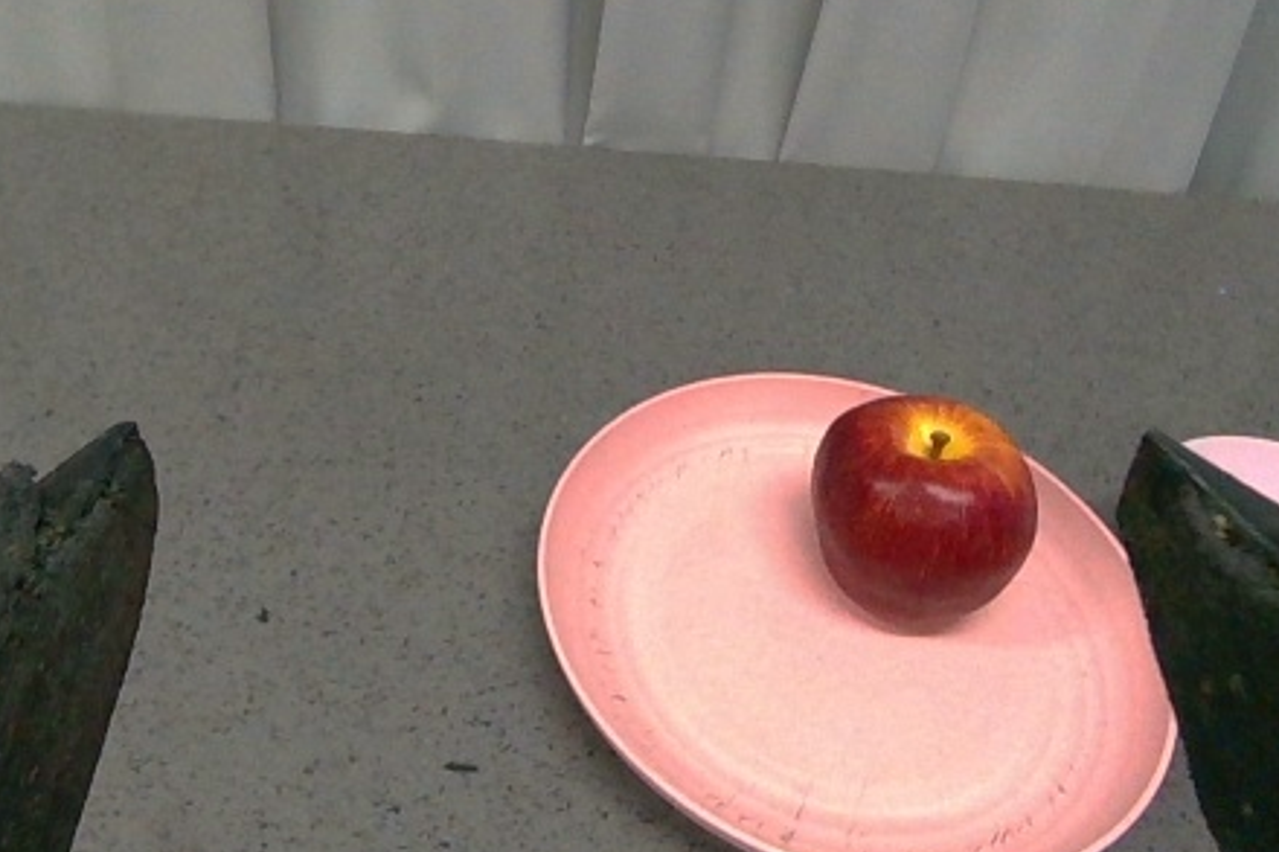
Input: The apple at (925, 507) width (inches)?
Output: about 2.9 inches
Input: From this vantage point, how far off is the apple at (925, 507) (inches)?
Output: about 15.6 inches
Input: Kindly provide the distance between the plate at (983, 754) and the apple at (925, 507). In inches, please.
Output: about 3.4 inches
